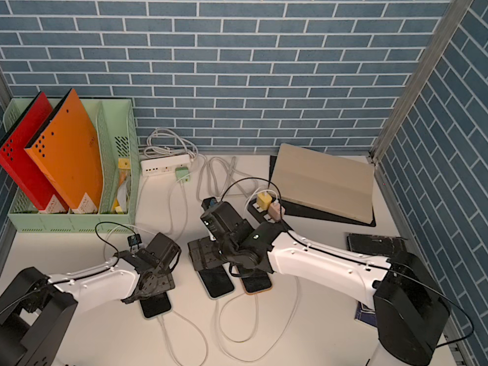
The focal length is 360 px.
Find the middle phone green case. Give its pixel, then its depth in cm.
(215, 285), 90.4 cm
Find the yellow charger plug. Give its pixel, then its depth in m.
(264, 199), 1.024 m
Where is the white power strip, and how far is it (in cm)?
(166, 168), 115.7 cm
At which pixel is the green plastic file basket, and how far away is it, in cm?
(113, 123), 105.2 cm
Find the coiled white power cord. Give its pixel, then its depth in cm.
(228, 177), 114.3 cm
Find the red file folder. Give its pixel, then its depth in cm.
(11, 154), 84.4 cm
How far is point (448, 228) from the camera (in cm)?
94.1
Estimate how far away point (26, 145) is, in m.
0.82
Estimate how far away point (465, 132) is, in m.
0.88
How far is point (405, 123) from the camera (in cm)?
113.3
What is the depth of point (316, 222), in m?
1.08
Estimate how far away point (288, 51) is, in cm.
97.8
